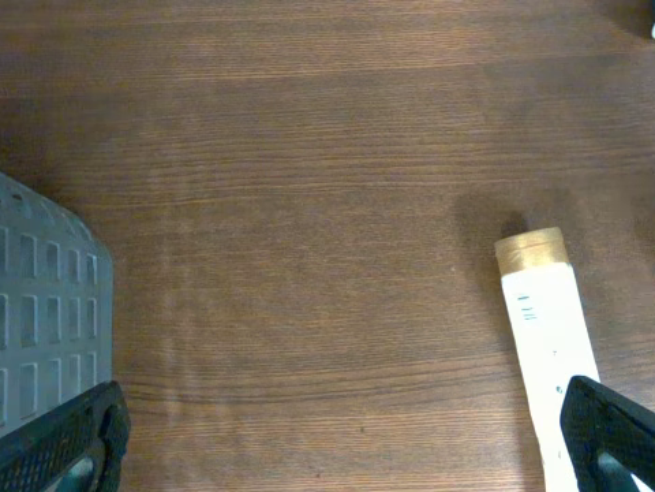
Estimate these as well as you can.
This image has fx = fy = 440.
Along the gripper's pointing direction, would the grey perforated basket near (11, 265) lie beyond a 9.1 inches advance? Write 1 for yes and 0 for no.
0
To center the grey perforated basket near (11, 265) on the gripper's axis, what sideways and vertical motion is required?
17.0 centimeters to the left, then 3.4 centimeters down.
